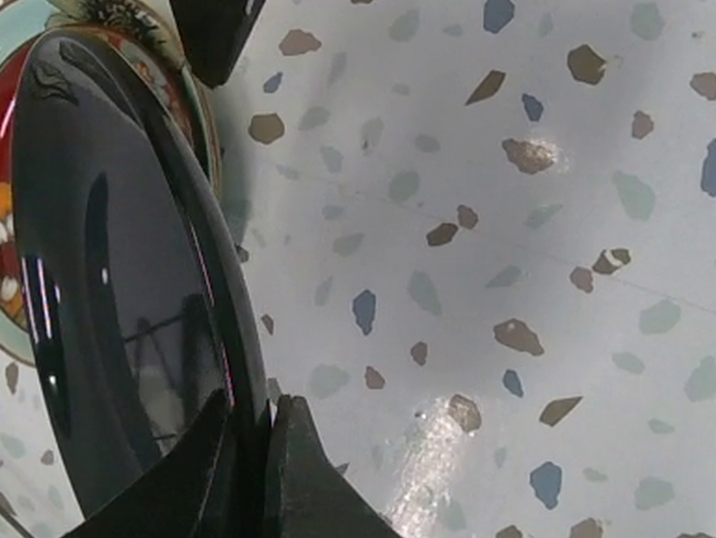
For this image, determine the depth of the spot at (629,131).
around 279 millimeters
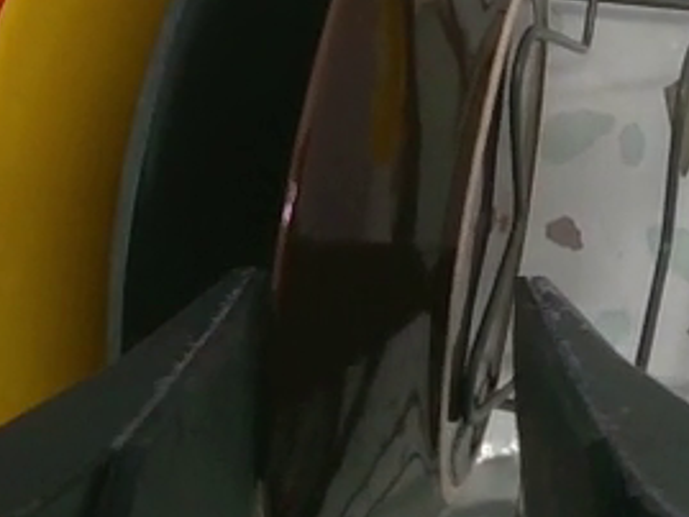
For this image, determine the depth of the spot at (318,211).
around 138 millimeters
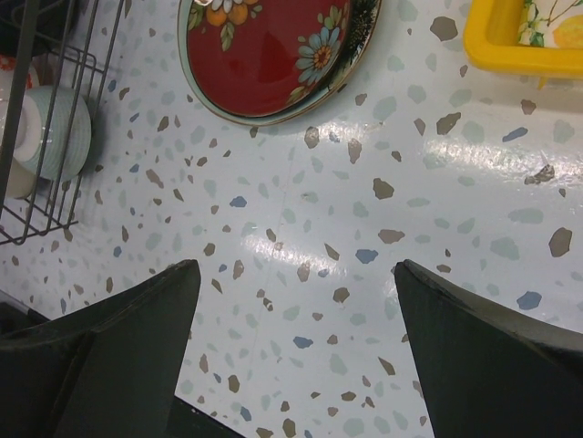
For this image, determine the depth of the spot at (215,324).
around 374 millimeters
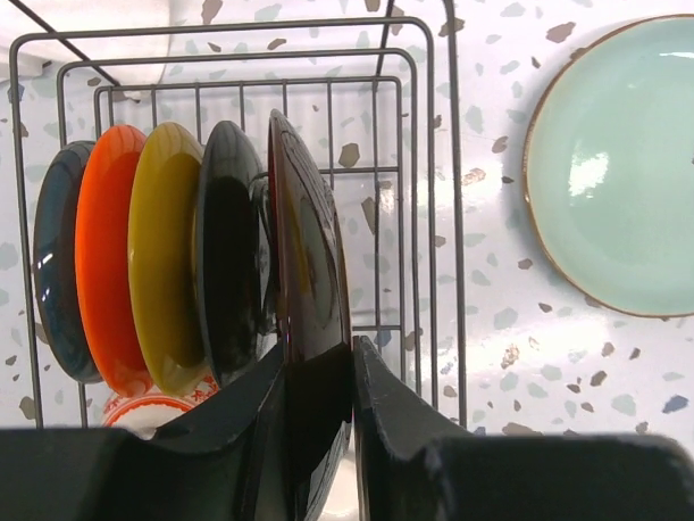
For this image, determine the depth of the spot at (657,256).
around 316 millimeters
